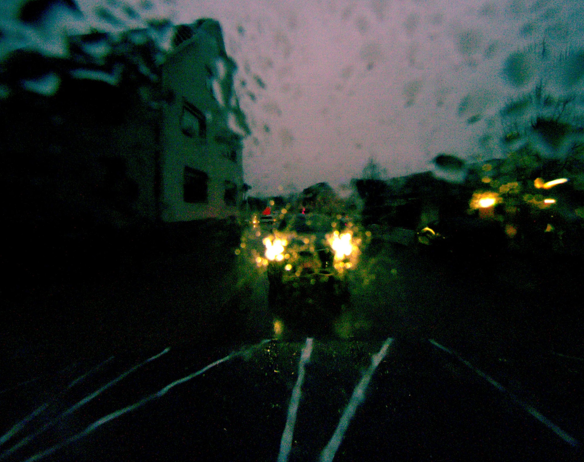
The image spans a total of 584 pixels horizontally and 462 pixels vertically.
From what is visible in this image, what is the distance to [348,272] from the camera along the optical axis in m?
5.12

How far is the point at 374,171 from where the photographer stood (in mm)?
19818

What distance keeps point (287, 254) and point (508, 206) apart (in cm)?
1509

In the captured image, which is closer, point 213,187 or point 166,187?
point 166,187

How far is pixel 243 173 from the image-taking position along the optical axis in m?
16.6

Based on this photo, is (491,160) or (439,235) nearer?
(439,235)

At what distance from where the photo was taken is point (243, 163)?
16657 millimetres

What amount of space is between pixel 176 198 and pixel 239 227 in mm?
6598

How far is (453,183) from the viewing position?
37.4 metres

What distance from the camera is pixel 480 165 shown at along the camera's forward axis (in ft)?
134

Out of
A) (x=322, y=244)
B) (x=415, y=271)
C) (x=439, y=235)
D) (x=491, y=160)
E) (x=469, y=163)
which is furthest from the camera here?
(x=469, y=163)

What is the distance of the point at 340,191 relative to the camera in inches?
2894

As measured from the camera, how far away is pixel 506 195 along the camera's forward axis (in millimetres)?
12979

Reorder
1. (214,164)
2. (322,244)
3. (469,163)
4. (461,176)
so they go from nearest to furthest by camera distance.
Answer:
(322,244) → (214,164) → (461,176) → (469,163)

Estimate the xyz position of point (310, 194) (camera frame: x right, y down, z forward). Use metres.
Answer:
(5.93, -11.28, 73.70)

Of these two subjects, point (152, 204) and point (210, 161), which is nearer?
point (152, 204)

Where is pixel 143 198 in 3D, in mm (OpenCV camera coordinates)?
(-5190, -1148, 8751)

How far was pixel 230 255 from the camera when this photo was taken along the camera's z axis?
1032 cm

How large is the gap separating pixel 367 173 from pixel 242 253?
13647 millimetres

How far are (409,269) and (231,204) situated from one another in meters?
11.1

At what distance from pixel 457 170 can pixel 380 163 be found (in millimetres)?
26477

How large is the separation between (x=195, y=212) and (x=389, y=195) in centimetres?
4946

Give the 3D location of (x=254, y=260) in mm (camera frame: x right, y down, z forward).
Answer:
(-1440, 1139, 9591)
